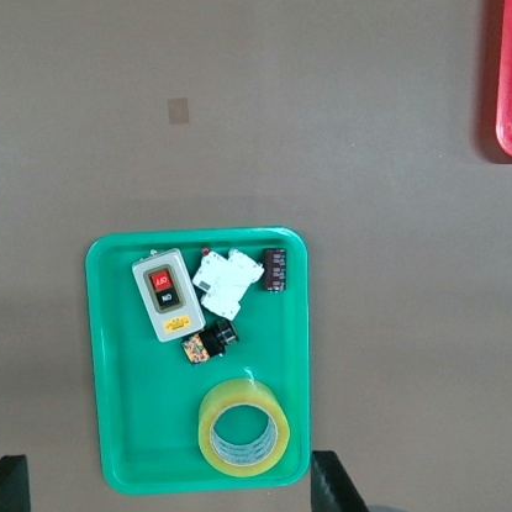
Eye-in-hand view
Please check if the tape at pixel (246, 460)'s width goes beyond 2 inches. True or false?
True
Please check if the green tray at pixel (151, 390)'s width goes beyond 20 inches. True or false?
False
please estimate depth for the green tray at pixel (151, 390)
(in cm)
Roughly 61.7 centimetres from the viewpoint.
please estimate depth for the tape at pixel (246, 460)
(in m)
Its depth is about 0.593 metres.
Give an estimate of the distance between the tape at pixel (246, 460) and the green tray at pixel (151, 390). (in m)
They're about 0.148 metres apart.
